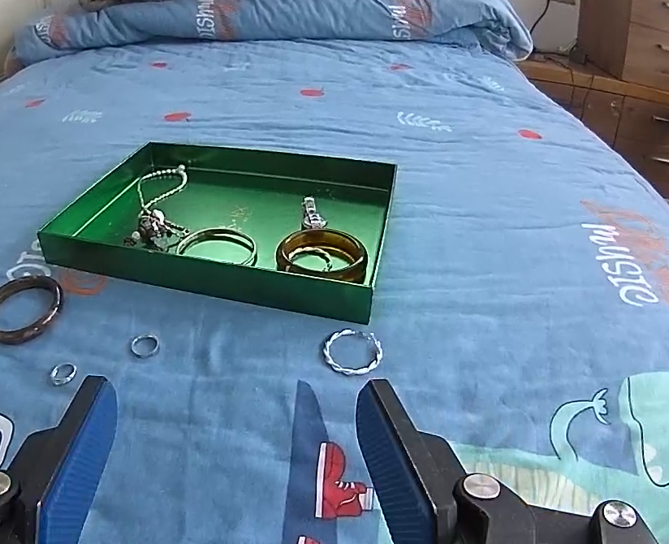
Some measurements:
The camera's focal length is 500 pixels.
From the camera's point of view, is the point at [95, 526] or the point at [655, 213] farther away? The point at [655, 213].
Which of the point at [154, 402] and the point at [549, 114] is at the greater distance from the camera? The point at [549, 114].
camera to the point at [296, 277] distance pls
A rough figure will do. 361 millimetres.
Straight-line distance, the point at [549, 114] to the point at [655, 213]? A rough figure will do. 384 millimetres.
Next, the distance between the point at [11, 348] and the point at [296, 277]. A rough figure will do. 230 millimetres.
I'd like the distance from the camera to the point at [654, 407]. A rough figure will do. 307 millimetres.
